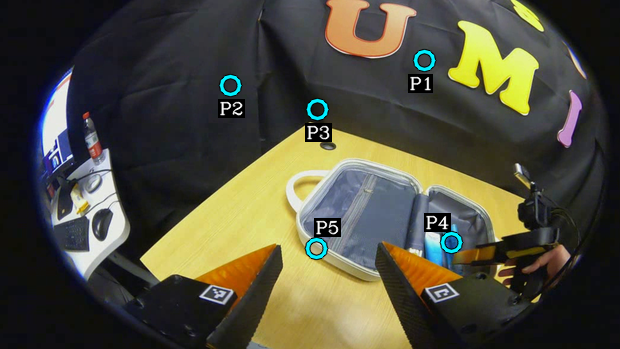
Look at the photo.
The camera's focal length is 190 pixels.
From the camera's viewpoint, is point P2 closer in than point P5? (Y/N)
N
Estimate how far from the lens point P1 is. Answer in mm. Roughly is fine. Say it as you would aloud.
Three hundred eighty-one millimetres
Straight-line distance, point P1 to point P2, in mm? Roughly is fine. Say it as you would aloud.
Six hundred twenty-nine millimetres
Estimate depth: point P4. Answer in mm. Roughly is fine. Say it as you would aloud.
Two hundred eighty-four millimetres
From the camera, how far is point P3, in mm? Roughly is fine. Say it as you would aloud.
Six hundred thirty-two millimetres
